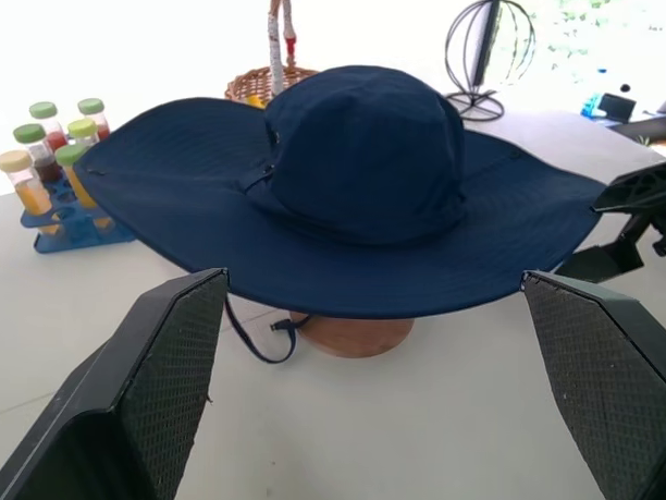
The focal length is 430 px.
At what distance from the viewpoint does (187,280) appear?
8.9cm

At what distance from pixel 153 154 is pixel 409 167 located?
15.6 centimetres

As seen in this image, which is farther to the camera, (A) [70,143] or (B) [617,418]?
(A) [70,143]

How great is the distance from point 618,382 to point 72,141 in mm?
601

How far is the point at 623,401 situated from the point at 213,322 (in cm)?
7.8

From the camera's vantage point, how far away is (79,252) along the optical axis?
500 millimetres

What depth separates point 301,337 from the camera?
0.405 meters

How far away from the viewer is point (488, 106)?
0.848m

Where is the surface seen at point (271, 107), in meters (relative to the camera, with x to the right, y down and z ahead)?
(-0.037, -0.085, 0.257)

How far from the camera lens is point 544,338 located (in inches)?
3.76

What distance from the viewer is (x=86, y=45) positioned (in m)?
0.668

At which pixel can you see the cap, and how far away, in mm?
[359, 162], 235 mm

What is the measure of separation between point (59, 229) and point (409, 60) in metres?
0.751

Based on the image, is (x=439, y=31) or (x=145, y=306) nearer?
(x=145, y=306)

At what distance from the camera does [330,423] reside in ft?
1.110

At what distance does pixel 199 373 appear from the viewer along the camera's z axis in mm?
85

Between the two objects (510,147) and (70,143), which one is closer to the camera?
(510,147)

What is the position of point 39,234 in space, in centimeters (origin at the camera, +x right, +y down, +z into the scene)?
(-35.3, -1.8, 51.3)
